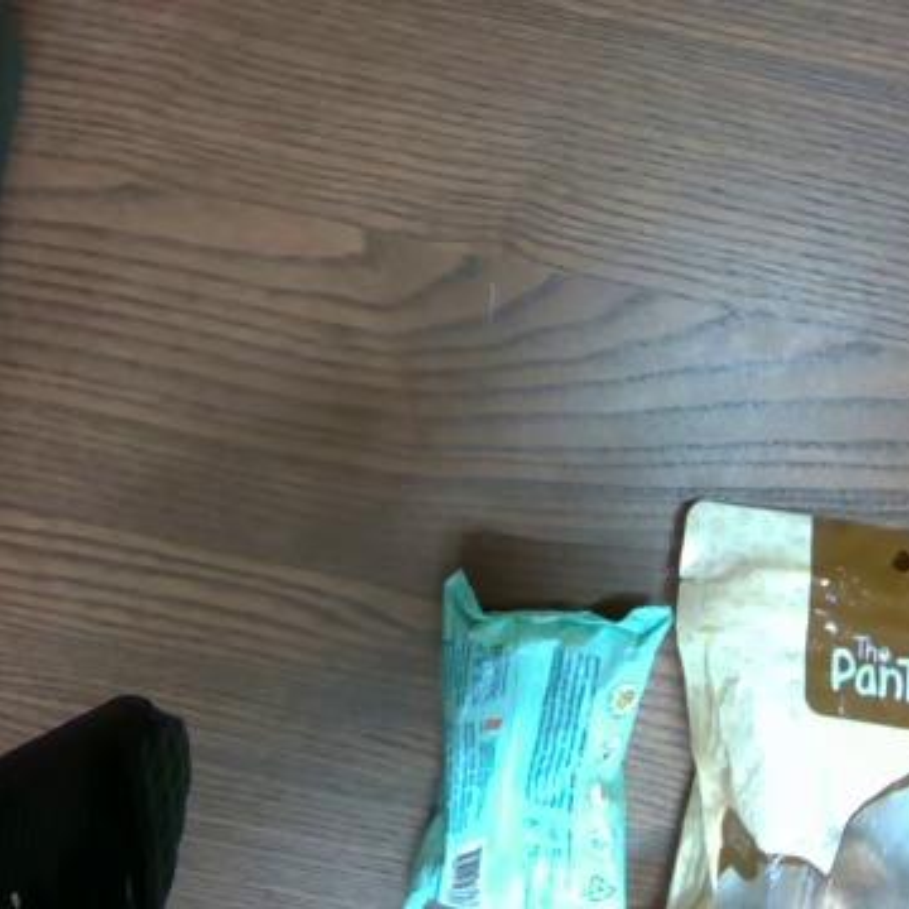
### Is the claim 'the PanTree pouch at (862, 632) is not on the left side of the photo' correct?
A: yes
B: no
A: yes

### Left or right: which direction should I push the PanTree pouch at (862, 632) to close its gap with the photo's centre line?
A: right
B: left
B: left

